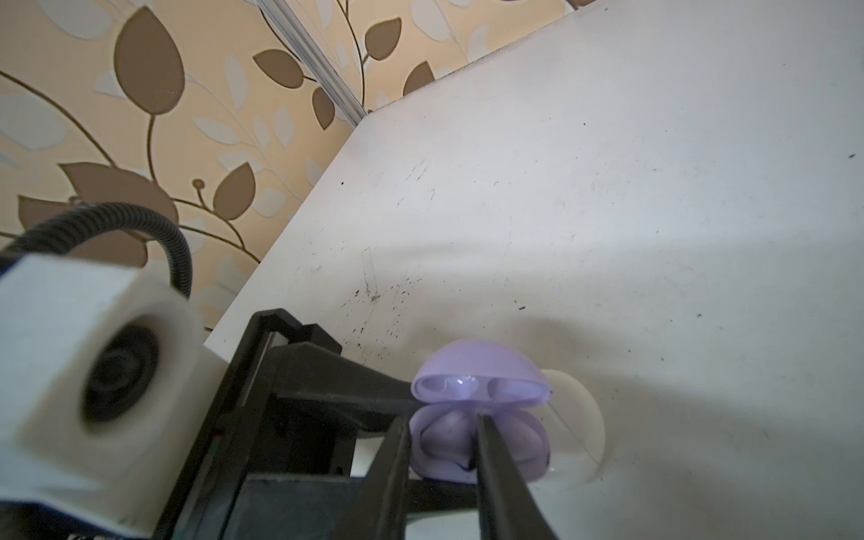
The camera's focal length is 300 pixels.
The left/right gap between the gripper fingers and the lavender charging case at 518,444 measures 2.6 centimetres to the right.
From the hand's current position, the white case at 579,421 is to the right.
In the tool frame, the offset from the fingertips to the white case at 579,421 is 7.0 centimetres to the right, 4.7 centimetres down and 4.2 centimetres forward.
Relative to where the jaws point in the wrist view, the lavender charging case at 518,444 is 0.8 centimetres down.
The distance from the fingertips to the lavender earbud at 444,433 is 1.0 centimetres.
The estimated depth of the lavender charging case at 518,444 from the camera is 10.2 centimetres.
